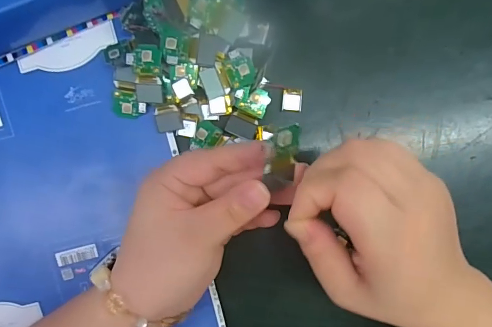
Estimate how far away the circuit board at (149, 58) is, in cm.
27.3
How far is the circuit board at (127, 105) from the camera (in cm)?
29.0
